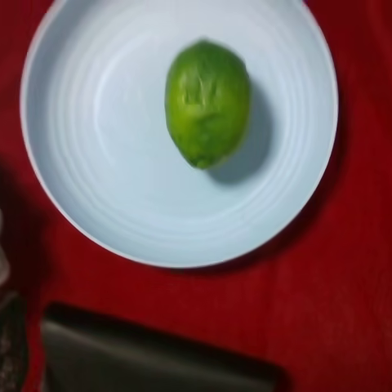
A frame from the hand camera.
Tell me the distance from the viewpoint to the plate near 116,187. (Unit: cm) 38.2 cm.
Tell me the distance from the viewpoint to the fruit near 207,101. (Unit: cm) 32.1 cm.
What's the fruit near 207,101's width (cm)? 5.7 cm.
Along whichever side is longest, how long is the fruit near 207,101 (cm)? 8.6 cm.
